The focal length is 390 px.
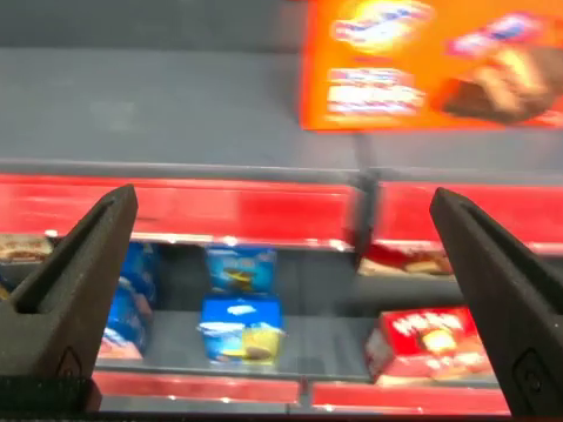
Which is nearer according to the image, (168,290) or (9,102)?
(9,102)

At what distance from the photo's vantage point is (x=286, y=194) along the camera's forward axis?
0.231 metres

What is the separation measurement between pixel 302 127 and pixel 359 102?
40 millimetres

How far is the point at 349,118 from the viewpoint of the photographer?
9.93 inches

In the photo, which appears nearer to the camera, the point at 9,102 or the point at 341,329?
the point at 9,102

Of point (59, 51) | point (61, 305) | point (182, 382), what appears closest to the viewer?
point (61, 305)

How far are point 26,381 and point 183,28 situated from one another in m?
0.336

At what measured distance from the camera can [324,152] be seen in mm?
246

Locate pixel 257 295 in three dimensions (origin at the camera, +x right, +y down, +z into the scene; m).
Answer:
(-0.033, 0.115, 0.521)

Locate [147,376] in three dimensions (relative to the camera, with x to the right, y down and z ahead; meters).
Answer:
(-0.189, 0.233, 0.529)

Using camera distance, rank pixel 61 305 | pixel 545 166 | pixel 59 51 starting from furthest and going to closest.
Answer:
pixel 59 51 → pixel 545 166 → pixel 61 305

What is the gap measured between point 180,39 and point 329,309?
1.387 ft

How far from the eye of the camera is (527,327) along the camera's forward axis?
0.082m

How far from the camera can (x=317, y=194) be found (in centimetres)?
23.1

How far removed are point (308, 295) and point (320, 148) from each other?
1.264 feet

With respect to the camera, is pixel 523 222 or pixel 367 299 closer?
pixel 523 222

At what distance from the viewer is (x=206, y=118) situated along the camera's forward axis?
26.2 cm

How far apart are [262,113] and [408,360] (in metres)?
0.347

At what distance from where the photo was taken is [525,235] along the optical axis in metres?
0.248

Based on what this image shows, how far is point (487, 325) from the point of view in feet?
0.316

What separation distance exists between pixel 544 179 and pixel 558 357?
20.3 cm

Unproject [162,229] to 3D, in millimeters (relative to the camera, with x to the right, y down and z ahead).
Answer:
(-77, 12, 244)

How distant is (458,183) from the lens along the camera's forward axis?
237 millimetres
